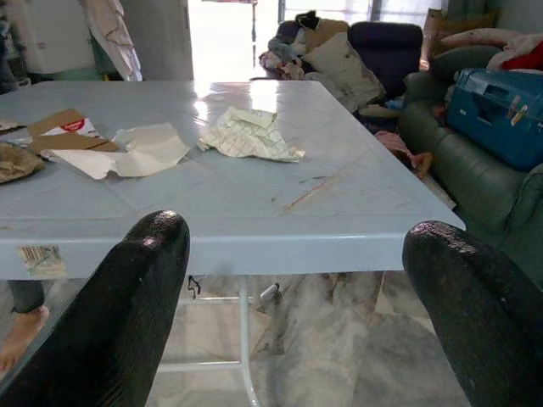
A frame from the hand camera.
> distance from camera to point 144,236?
8.4 centimeters.
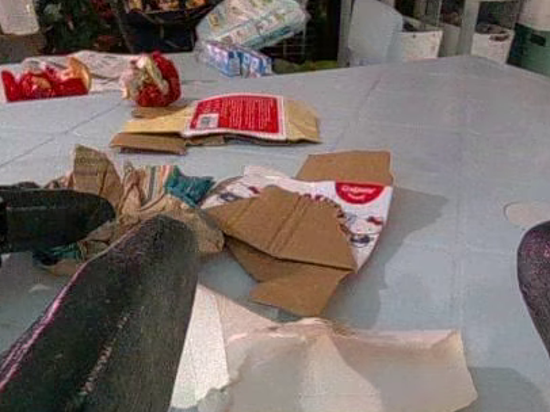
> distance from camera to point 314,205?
35.4 centimeters.
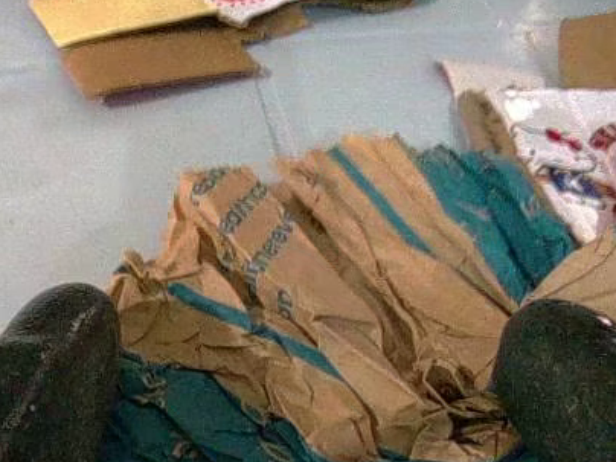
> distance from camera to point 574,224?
14.9 centimeters.
